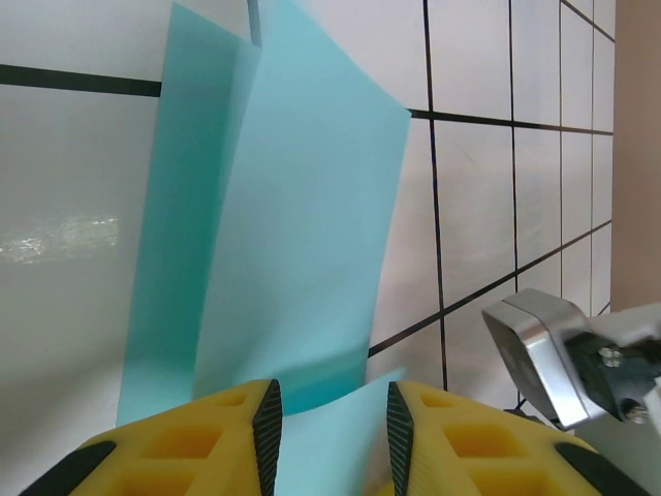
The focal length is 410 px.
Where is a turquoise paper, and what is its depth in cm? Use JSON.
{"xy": [210, 62], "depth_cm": 11.6}
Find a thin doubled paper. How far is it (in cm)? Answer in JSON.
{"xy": [306, 216], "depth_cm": 14.4}
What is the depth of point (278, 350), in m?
0.14
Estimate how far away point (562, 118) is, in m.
0.34
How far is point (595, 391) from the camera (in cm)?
13.2
